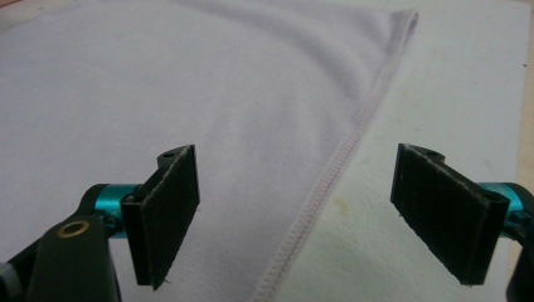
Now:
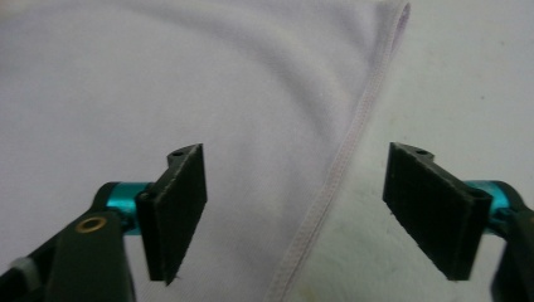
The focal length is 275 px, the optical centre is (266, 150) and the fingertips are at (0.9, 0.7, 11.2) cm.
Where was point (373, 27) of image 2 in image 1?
[389, 28]
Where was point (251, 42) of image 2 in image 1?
[288, 31]
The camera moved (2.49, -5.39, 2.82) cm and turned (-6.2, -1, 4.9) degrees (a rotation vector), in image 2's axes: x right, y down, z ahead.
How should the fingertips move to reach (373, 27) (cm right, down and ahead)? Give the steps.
Match in image 1: (389, 28)
Lens distortion: small
Without the rotation = (389, 28) rotated by (6.2, 1, -4.9) degrees = (389, -22)
Parallax in y = -22 - 27 = -49 px
Pixels from centre = -22 - 150 = -172 px
Depth = (focal length * move down - pixels from centre * move ahead) / parallax = (275 * (-5.39) - (-172) * 2.82) / (-49) = (-1482.25 - (-485.04)) / (-49) = -997.21 / (-49) = 20.4 cm
Right of the camera: about 8.0 cm
Down from the camera: about -9.2 cm
From the fingertips = (right, down, depth) - fingertips = (8.0, -9.2, 20.4) - (0.9, 0.7, 11.2) = (7.1, -9.9, 9.2) cm
Between the fingers? no
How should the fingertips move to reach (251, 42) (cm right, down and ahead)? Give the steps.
Match in image 1: (288, 31)
Lens distortion: small
Without the rotation = (288, 31) rotated by (6.2, 1, -4.9) degrees = (282, -8)
Parallax in y = -8 - 42 = -50 px
Pixels from centre = -8 - 150 = -158 px
Depth = (focal length * move down - pixels from centre * move ahead) / parallax = (275 * (-5.39) - (-158) * 2.82) / (-50) = (-1482.25 - (-445.56)) / (-50) = -1036.69 / (-50) = 20.7 cm
Right of the camera = (x - centre x) * depth / focal length = (251 - 266) * 20.7 / 275 = -1.1 cm
Down from the camera = (y - centre y) * depth / focal length = (42 - 150) * 20.7 / 275 = -8.1 cm
From the fingertips = (right, down, depth) - fingertips = (-1.1, -8.1, 20.7) - (0.9, 0.7, 11.2) = (-2.0, -8.8, 9.5) cm
Between the fingers? no
